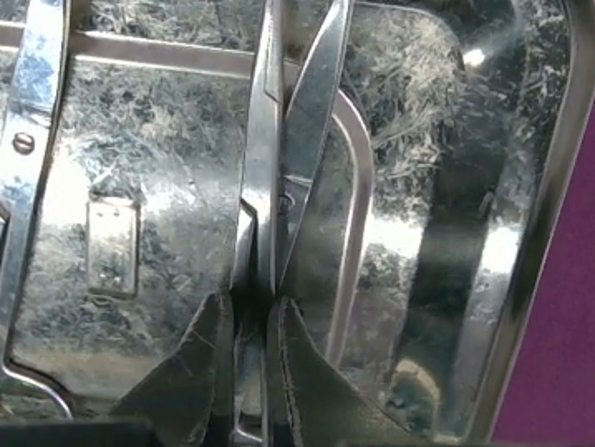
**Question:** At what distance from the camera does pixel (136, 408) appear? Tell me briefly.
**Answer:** From the viewpoint of this photo, pixel (136, 408) is 8.2 cm away.

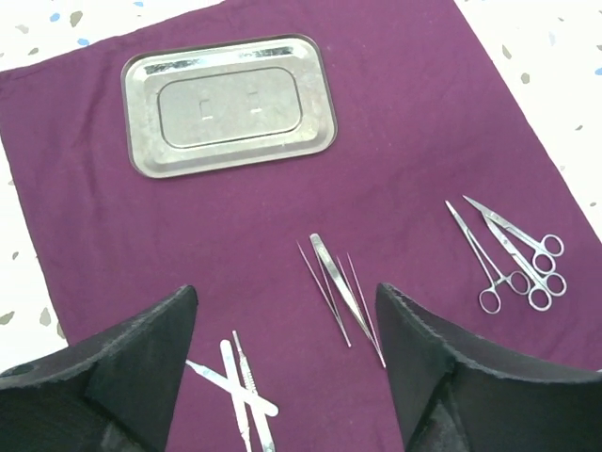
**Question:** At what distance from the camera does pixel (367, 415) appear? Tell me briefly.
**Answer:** From the viewpoint of this photo, pixel (367, 415) is 38.6 cm away.

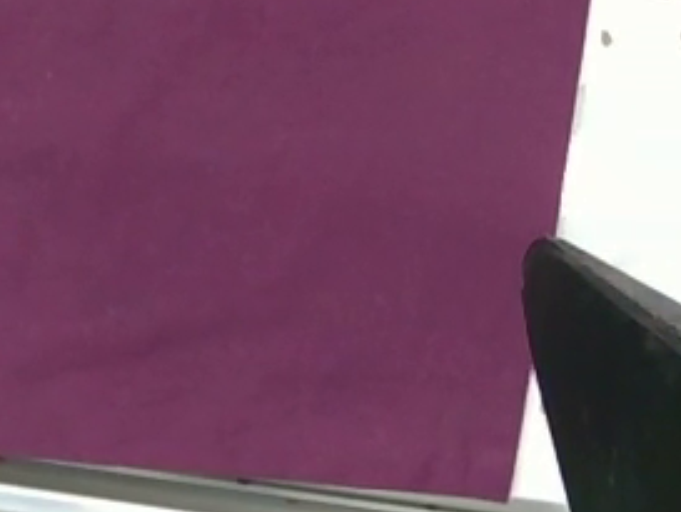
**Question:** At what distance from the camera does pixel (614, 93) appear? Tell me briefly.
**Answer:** From the viewpoint of this photo, pixel (614, 93) is 29.3 cm away.

